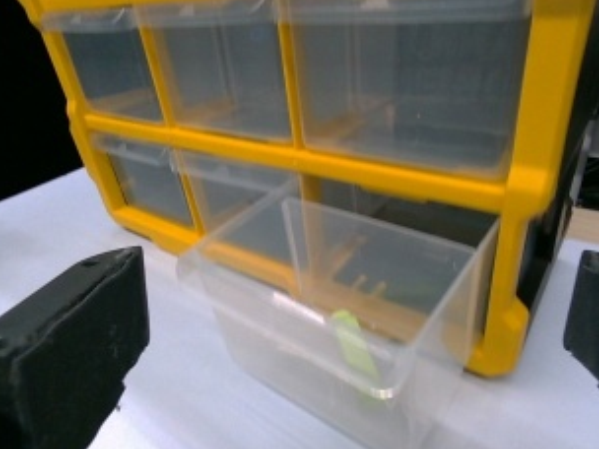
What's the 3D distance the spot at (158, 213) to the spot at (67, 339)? 35.3 centimeters
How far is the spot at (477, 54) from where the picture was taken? 17.0 centimeters
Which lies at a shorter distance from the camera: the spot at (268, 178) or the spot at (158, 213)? the spot at (268, 178)
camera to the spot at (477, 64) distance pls 17.2 centimeters
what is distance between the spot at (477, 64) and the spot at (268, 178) 14.0 centimeters
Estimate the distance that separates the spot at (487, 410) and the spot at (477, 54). 17.9 centimeters
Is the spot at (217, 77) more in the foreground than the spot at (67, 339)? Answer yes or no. no
